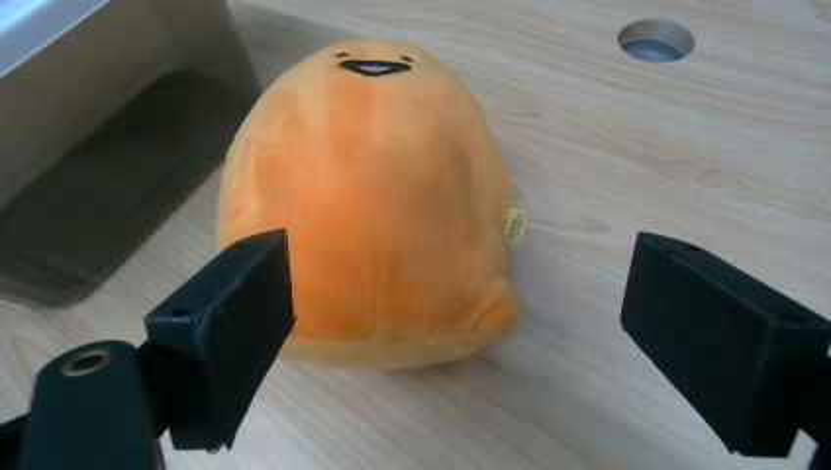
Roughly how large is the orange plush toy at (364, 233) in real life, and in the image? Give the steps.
Actual span ≈ 13.2 cm
Edge pixels: (352, 41), (373, 367)
Span in the image = √((373 - 352)² + (367 - 41)²) = 327 px
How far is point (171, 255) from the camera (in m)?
0.259
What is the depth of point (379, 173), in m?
0.137
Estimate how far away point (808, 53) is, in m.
0.275
